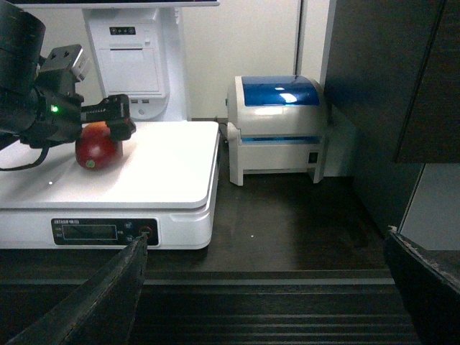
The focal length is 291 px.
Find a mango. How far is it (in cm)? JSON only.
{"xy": [97, 149], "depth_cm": 37.0}
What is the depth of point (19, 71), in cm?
25.2
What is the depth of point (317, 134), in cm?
48.9
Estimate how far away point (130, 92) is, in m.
0.59
